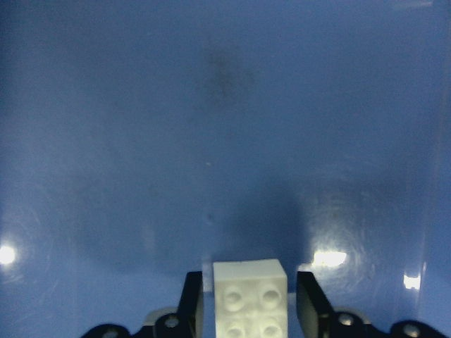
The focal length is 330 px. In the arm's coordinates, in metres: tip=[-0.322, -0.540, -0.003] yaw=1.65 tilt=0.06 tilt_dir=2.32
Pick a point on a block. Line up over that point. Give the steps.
Block: at (249, 286)
Going straight down, the gripper lands at: (252, 287)
Error right in the image ≈ -0.003 m
Error up in the image ≈ 0.005 m
Image right, in the arm's axes = (cos(yaw), sin(yaw)) = (cos(1.65), sin(1.65)) = (-0.079, 0.997)
Image up, in the arm's axes = (-sin(yaw), cos(yaw)) = (-0.997, -0.079)
Move = error right · image right + error up · image up = -0.003 · (-0.079, 0.997) + 0.005 · (-0.997, -0.079) = (-0.005, -0.003) m
Goal = tip + move = (-0.322, -0.540) + (-0.005, -0.003) = (-0.327, -0.543) m
Distance to move = √((-0.005)² + (-0.003)²) = 0.006 m
Lined up before moving (within 0.02 m)? 0.006 < 0.02, so yes
